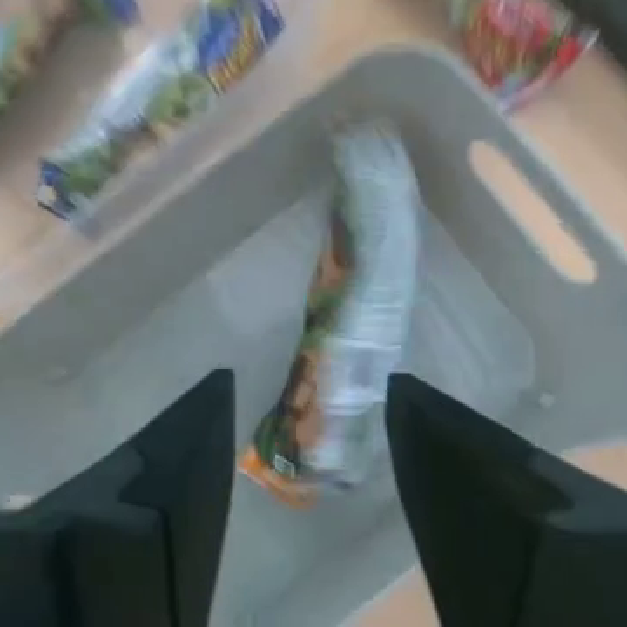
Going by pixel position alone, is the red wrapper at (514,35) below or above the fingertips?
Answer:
Above.
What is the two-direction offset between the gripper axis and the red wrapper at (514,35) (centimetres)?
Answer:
Right 9.0 centimetres; up 8.0 centimetres.
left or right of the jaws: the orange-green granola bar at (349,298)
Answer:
Right.
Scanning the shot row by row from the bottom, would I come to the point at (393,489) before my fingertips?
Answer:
Yes.
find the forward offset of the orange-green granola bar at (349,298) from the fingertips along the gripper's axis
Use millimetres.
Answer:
Approx. 106 millimetres.
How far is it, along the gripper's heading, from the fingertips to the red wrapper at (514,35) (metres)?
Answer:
Approx. 0.151 metres.
